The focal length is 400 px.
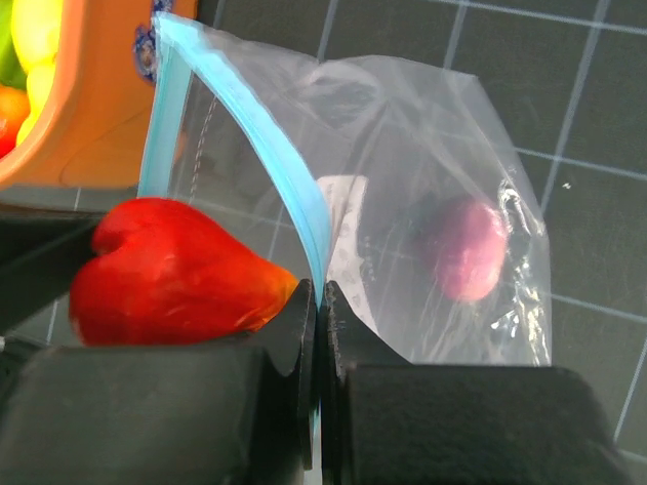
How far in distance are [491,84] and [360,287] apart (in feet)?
0.66

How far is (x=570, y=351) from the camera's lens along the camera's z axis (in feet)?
1.06

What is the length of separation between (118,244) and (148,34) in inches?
8.62

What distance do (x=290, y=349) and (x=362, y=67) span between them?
31.7 cm

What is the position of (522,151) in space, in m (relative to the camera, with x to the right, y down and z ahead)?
(0.163, -0.075, 0.325)

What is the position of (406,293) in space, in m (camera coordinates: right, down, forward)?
(0.071, 0.044, 0.344)

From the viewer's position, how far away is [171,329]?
0.405 ft

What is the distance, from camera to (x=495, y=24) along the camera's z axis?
325 mm

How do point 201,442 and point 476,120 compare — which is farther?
point 476,120

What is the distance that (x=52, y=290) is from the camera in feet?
0.47

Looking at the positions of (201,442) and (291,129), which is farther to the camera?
(291,129)

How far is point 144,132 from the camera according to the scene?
1.001 feet

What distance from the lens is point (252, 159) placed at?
0.37 m

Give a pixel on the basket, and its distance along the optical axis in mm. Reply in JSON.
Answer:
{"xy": [89, 130], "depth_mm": 248}

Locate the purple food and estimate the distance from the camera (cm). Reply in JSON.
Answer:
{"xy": [470, 248], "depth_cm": 33.6}

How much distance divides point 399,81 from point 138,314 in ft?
0.98

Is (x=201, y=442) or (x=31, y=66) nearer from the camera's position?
(x=201, y=442)

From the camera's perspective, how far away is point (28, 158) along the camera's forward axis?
0.21 m

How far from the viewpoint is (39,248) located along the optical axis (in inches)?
5.07
